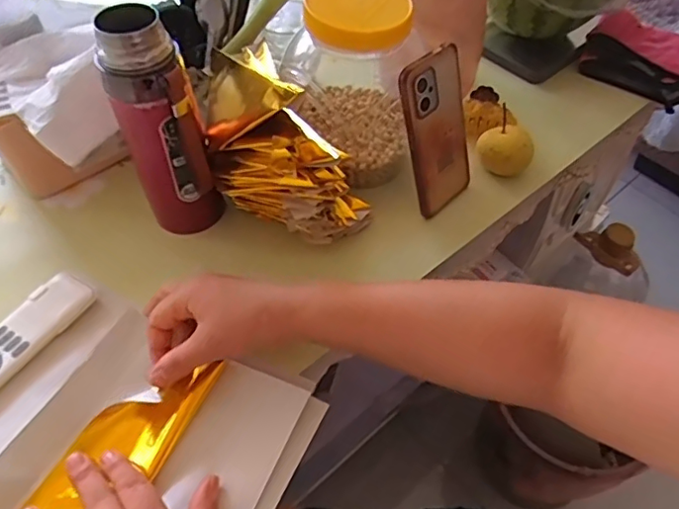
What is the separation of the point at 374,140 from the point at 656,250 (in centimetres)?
95.1

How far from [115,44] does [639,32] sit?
2.212 feet

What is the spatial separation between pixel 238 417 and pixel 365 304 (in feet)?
0.465

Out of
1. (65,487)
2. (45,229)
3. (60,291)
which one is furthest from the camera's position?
(45,229)

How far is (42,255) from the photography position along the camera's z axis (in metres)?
0.570

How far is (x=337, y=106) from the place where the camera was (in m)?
0.596

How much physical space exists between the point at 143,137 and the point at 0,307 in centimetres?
20.9

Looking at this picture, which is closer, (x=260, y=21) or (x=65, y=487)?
(x=65, y=487)

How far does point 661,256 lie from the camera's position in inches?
47.99

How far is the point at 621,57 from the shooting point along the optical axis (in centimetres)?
69.9

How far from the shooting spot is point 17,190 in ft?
1.995

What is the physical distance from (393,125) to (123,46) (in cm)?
27.8

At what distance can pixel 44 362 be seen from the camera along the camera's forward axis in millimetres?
490

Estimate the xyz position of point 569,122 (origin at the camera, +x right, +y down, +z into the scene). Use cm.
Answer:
(29.1, -16.7, 67.2)

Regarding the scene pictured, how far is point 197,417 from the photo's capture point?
0.462 metres

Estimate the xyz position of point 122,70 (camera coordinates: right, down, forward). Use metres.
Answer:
(-0.163, -0.140, 0.433)

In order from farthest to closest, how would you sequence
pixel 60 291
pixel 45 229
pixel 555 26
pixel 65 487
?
pixel 555 26, pixel 45 229, pixel 60 291, pixel 65 487

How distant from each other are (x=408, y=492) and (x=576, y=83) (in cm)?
68.9

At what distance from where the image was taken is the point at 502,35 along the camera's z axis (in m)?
0.738

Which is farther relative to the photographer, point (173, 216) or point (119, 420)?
point (173, 216)

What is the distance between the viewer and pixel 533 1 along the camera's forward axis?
0.629m

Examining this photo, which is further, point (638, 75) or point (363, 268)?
point (638, 75)

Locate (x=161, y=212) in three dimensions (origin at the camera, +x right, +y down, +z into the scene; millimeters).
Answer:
(-170, -41, 558)
